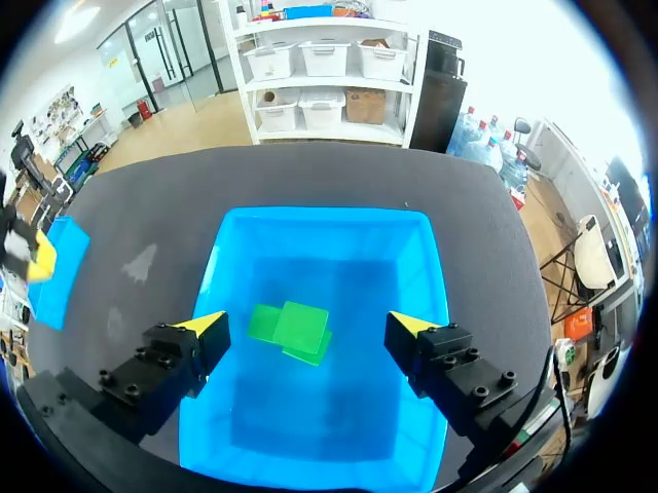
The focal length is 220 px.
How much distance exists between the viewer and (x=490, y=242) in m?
0.222

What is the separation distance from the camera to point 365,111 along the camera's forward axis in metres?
1.282

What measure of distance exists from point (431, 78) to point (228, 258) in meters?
1.451

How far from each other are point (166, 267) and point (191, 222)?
73 millimetres

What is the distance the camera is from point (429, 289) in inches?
5.45

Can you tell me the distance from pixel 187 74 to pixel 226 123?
1.652m

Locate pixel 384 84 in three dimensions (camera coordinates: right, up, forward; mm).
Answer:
(395, 906, 985)

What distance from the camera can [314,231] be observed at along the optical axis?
7.09 inches

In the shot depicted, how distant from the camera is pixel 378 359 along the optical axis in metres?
0.166

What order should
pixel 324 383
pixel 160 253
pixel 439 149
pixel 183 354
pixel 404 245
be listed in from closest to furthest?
pixel 183 354 < pixel 324 383 < pixel 404 245 < pixel 160 253 < pixel 439 149

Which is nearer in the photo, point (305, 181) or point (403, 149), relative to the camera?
point (305, 181)

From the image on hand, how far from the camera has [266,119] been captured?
1301 millimetres

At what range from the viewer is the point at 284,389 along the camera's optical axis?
0.155 metres

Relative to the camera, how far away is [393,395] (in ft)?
0.478

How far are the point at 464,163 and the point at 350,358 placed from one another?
364 millimetres

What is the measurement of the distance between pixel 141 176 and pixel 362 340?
527 millimetres

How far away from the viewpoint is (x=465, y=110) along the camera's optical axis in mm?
1031

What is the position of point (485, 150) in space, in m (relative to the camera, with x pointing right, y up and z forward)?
(0.988, 0.523, 0.899)

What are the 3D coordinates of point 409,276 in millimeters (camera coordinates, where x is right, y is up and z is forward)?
(82, -32, 176)

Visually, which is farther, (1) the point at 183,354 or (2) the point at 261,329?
(2) the point at 261,329

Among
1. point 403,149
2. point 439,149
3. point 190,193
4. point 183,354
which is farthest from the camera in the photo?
point 439,149

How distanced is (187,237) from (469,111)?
5.531 feet
